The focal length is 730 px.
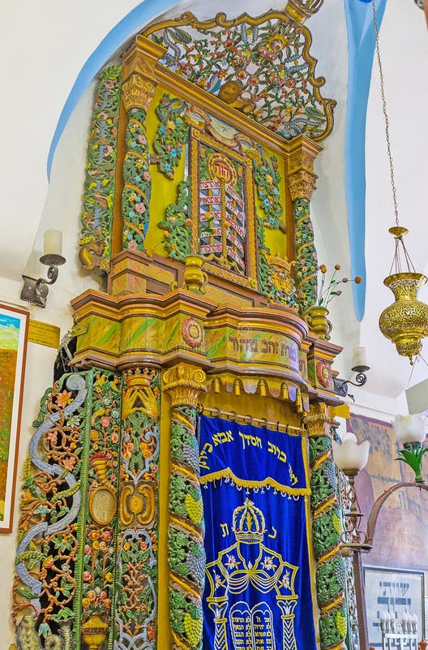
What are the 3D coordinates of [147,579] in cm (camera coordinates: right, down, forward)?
(-41, 158, 450)

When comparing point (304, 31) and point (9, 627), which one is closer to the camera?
point (9, 627)

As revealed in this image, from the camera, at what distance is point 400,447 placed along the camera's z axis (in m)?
7.84

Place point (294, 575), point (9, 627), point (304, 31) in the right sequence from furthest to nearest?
point (304, 31), point (294, 575), point (9, 627)

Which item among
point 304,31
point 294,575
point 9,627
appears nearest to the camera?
point 9,627

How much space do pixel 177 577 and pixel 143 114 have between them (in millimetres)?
3623

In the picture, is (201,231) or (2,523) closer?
(2,523)

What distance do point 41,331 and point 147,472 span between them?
1.23m

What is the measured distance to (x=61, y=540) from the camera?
4453mm

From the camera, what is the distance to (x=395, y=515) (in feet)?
24.2

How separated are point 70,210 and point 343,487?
320 centimetres

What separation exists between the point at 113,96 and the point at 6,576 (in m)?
3.76

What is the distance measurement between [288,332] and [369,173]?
261cm

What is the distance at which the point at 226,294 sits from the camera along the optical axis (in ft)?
20.2

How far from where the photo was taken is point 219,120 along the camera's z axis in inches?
269

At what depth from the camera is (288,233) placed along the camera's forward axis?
23.3 feet

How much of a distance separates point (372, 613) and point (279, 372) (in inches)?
110

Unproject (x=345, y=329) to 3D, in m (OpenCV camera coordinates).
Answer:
(1.33, 0.05, 7.37)

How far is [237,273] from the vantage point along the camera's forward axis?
248 inches

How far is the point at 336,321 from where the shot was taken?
7412 mm

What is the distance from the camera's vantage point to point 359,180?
24.1 feet

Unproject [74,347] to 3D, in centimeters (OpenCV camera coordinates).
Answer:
(-97, 16, 508)
